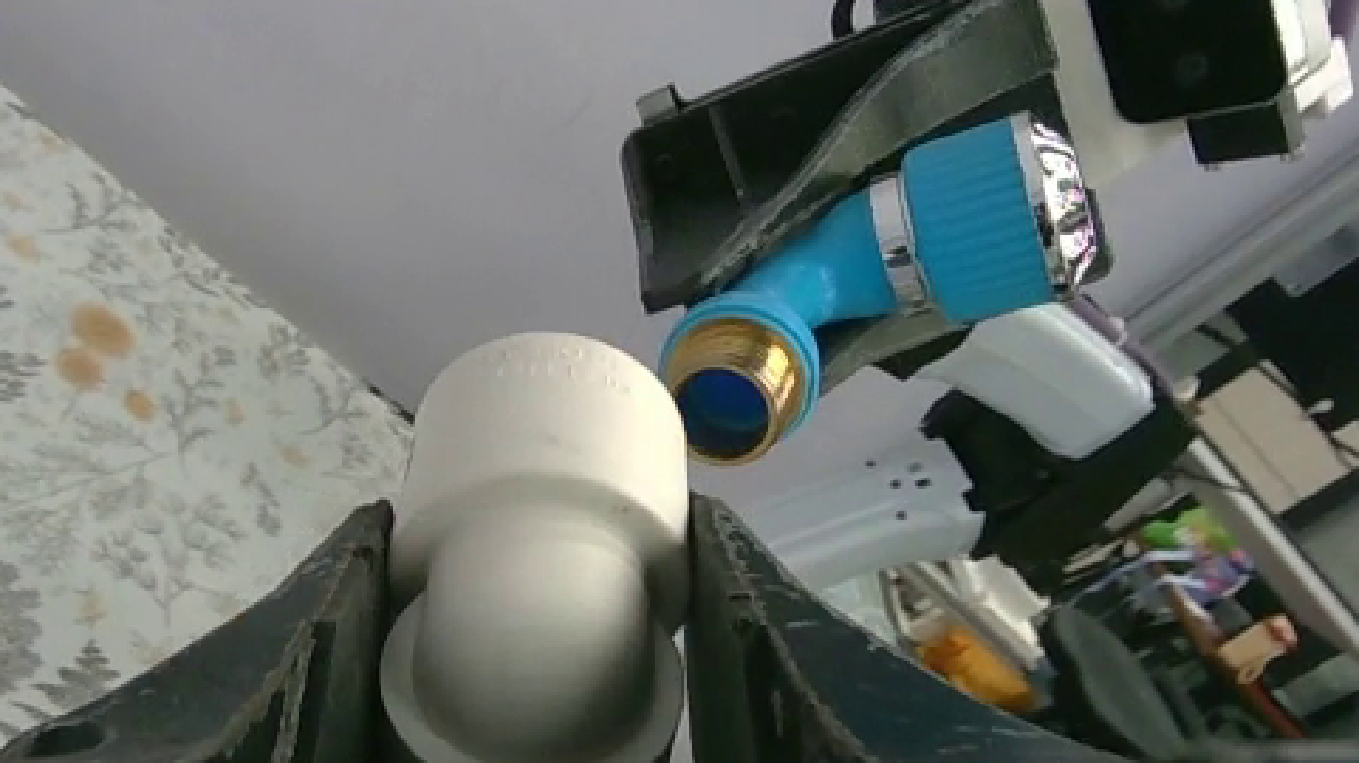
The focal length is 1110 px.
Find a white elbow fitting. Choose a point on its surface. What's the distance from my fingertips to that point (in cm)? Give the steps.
Where the fingertips would meet: pixel (541, 525), depth ≈ 14.9 cm
White elbow fitting: pixel (543, 510), depth ≈ 12.4 cm
Ahead = object depth - fingertip depth = 12.4 - 14.9 = -2.5 cm
Right of the fingertips ≈ 0.1 cm
Down from the fingertips ≈ -0.5 cm
Straight-line distance = √(ahead² + right² + down²) = √((-2.5)² + 0.1² + (-0.5)²) = 2.6 cm
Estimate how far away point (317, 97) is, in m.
0.78
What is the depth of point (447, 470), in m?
0.13
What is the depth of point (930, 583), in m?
1.41
